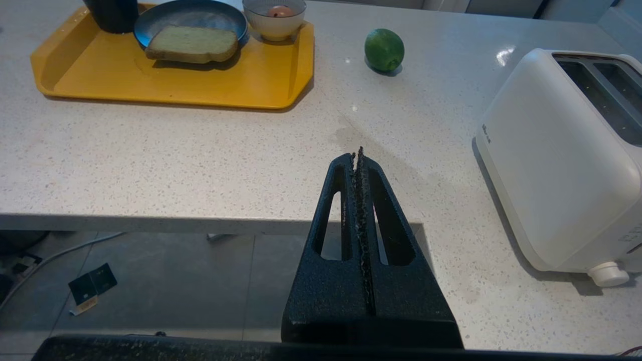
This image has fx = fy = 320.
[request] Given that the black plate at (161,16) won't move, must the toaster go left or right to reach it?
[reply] left
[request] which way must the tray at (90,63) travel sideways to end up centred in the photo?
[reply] right
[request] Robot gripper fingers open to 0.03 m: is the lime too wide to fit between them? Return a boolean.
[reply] true
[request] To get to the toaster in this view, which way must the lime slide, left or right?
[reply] right
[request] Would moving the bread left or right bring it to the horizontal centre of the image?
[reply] right
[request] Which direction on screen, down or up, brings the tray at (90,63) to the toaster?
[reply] down
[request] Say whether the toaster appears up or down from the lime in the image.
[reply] down
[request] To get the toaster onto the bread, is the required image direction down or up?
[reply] up
